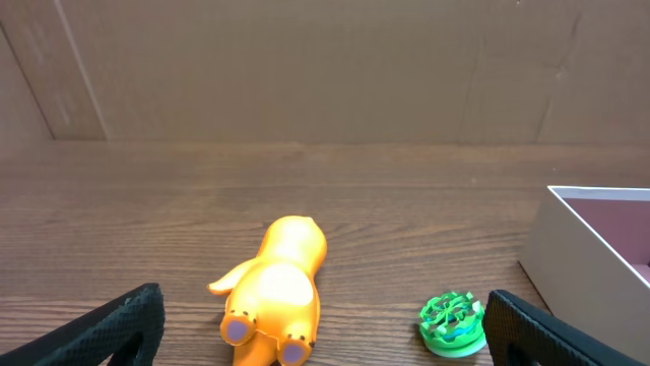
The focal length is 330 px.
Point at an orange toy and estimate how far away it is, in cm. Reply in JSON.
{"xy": [269, 324], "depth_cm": 21.7}
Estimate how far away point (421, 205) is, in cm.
43.7
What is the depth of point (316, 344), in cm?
26.5
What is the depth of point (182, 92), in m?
0.57
